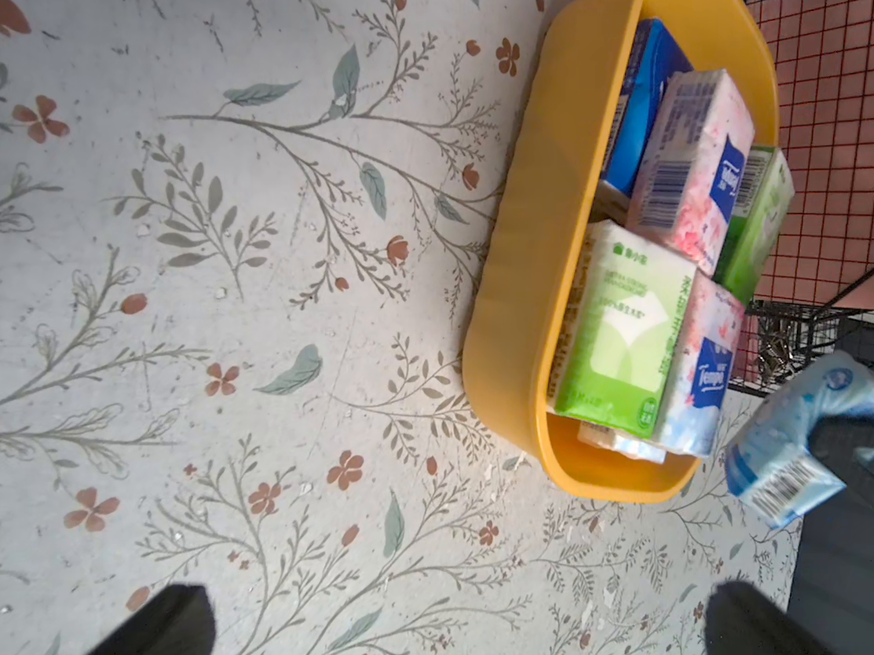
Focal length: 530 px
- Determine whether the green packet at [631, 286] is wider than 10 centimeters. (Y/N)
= N
